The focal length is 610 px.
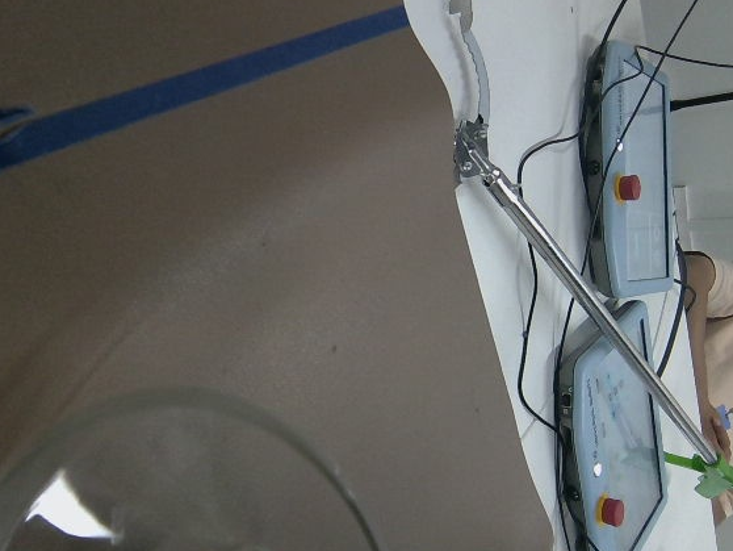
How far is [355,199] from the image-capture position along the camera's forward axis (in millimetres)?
279

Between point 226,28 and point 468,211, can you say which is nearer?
point 226,28

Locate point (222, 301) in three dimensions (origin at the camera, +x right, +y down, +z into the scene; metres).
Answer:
(-0.053, 0.010, 0.224)

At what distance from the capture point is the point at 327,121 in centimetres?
26.3

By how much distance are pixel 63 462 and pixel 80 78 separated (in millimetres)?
116

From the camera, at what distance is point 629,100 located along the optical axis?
0.70 m

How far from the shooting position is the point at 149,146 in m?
0.20

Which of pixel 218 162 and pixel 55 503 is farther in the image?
pixel 218 162

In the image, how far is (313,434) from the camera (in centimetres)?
26.2

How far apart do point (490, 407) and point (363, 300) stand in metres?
0.13

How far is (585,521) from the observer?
642 millimetres

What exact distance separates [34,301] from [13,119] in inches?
2.05

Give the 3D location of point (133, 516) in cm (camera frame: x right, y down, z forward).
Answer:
(-7.7, 7.9, 19.9)

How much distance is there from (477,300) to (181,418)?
198mm

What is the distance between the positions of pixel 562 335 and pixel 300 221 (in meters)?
0.47

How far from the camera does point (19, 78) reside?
169mm

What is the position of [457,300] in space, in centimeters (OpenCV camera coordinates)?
(5.1, 1.4, 34.3)

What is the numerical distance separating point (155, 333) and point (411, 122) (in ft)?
0.56

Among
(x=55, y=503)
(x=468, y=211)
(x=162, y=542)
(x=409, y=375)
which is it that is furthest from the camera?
(x=468, y=211)

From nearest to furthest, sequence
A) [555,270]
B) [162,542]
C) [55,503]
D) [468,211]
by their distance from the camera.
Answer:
[55,503] < [162,542] < [468,211] < [555,270]

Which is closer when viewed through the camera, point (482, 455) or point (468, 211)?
point (482, 455)

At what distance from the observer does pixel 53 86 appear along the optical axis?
0.18 meters

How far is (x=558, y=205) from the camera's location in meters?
0.65
